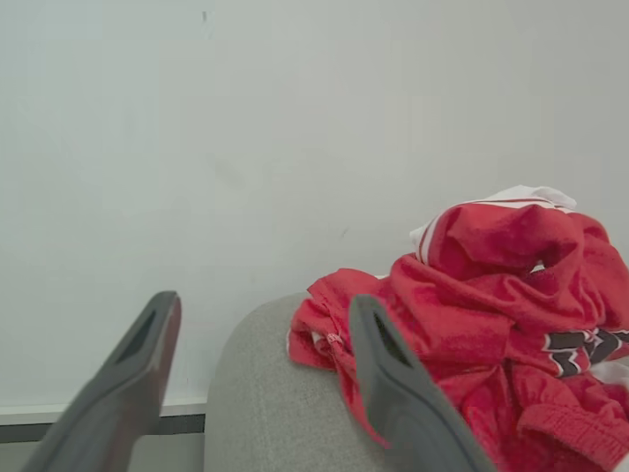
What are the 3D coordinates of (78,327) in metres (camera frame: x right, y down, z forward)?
(-0.327, 0.126, 0.550)

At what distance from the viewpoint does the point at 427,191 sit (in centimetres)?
59.0

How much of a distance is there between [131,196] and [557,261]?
1.444 feet

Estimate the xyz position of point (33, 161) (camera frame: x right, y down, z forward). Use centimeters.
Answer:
(-32.1, -8.6, 46.1)

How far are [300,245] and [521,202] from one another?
0.34 metres

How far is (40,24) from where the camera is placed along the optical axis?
416mm

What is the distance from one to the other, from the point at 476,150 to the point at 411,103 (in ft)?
0.37

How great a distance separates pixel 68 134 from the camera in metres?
0.46

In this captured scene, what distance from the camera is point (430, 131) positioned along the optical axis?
55.7 centimetres

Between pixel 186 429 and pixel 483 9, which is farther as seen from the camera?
pixel 186 429

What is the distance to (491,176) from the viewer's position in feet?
1.97

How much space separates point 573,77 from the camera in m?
0.57

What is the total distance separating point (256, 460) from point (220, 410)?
0.09 meters

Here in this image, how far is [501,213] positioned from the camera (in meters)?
0.27

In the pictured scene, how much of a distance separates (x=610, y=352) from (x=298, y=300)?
0.867ft

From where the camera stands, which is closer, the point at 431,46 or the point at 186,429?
the point at 431,46

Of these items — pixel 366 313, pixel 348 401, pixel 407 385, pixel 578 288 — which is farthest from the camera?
pixel 348 401

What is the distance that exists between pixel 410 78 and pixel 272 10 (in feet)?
0.57

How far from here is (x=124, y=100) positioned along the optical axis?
1.516ft

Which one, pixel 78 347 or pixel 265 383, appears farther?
pixel 78 347

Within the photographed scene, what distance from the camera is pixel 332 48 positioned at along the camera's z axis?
0.49m

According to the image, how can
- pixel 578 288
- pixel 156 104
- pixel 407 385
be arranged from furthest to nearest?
1. pixel 156 104
2. pixel 578 288
3. pixel 407 385

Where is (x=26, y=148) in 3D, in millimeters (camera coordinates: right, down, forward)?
(-323, -99, 453)
